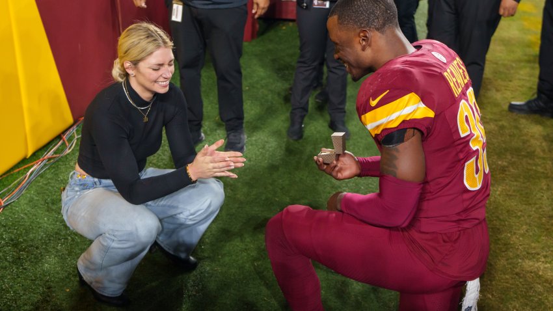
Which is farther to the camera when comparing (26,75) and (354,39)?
(26,75)

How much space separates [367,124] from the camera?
1748 mm

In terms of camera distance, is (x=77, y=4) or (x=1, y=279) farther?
(x=77, y=4)

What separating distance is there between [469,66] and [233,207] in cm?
203

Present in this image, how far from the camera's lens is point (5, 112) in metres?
3.12

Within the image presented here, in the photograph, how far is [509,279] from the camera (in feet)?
9.13

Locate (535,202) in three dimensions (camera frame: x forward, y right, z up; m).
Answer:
(3.40, 1.62, -0.30)

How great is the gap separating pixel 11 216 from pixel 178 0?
1583 mm

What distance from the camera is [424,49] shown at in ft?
6.22

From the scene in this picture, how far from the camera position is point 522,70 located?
5.26 meters

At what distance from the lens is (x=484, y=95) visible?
473cm

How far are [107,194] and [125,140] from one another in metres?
0.27

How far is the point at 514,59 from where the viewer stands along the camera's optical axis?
18.1ft

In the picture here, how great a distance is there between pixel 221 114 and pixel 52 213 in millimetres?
1242

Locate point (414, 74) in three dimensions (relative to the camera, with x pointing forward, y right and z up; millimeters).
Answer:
(1703, 433, 255)

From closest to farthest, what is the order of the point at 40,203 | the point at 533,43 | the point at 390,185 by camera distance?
the point at 390,185 → the point at 40,203 → the point at 533,43

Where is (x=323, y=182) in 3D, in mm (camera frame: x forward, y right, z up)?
(3451, 301, -172)

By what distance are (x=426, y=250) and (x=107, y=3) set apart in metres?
2.94

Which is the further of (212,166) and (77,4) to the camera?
(77,4)

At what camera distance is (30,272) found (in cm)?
263

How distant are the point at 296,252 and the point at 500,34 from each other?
507cm

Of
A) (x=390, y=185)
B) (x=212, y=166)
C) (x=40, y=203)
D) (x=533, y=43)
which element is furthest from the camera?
(x=533, y=43)

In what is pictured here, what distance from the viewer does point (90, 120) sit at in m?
2.30
